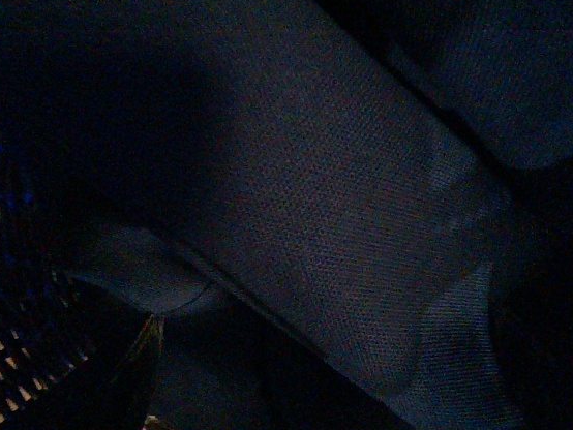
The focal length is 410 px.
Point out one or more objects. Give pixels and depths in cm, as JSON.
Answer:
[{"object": "clothes", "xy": [344, 234], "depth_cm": 7.4}]

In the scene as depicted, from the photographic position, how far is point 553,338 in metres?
0.082

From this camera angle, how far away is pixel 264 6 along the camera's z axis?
0.070 meters

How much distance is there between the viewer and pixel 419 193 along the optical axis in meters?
0.080

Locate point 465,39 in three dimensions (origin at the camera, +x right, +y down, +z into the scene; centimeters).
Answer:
(3.1, -3.0, 7.1)

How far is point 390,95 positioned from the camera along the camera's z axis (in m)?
0.076

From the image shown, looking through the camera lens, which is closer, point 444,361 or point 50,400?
point 50,400

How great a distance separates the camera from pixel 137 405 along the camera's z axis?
8.6 cm

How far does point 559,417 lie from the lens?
77 millimetres

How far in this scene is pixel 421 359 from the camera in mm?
88

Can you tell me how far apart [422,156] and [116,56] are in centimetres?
5.8

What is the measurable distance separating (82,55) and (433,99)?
65 mm

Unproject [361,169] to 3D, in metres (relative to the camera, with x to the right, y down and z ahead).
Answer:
(0.013, -0.008, 0.074)

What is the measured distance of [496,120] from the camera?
79 mm

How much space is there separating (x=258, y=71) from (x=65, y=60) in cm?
3.3

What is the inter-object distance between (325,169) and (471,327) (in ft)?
0.165
